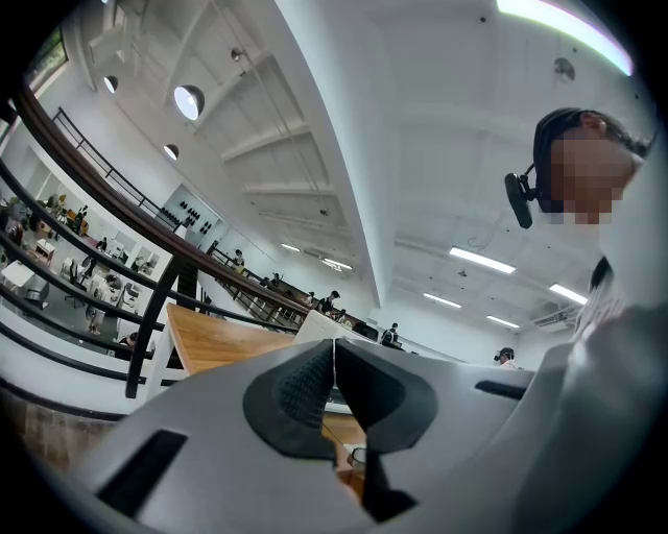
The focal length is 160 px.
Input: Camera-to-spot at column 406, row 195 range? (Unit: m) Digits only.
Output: 2.76
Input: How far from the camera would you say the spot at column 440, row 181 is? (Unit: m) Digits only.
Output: 2.18
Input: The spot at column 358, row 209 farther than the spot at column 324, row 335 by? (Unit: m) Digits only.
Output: 1.16
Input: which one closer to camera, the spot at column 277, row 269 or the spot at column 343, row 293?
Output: spot at column 343, row 293
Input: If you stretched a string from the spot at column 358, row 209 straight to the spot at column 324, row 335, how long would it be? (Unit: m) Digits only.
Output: 1.43
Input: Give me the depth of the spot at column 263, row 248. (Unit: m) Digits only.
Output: 6.55
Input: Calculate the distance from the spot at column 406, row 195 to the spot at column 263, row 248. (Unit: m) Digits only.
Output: 5.87
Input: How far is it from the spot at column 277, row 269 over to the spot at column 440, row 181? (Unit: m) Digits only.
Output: 6.57
